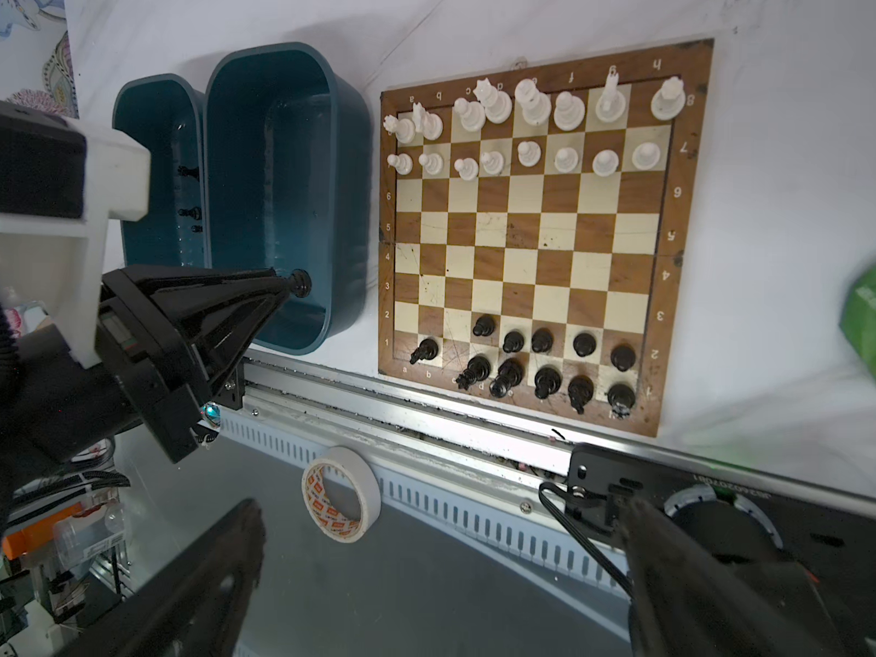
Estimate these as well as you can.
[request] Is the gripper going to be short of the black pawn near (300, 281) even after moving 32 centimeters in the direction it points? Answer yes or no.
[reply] no
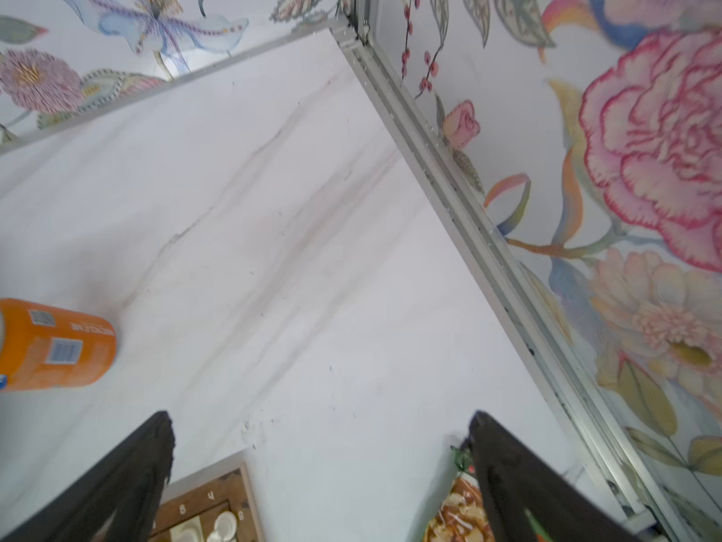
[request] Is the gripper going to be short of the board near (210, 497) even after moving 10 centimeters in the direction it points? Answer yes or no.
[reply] no
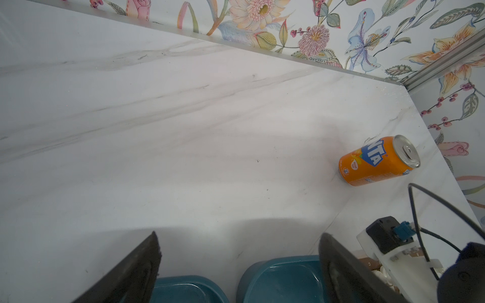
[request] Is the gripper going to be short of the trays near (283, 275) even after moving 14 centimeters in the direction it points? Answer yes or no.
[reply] no
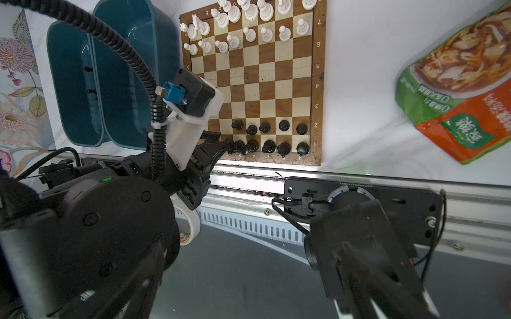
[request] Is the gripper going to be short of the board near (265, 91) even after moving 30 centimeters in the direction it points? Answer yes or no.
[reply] no
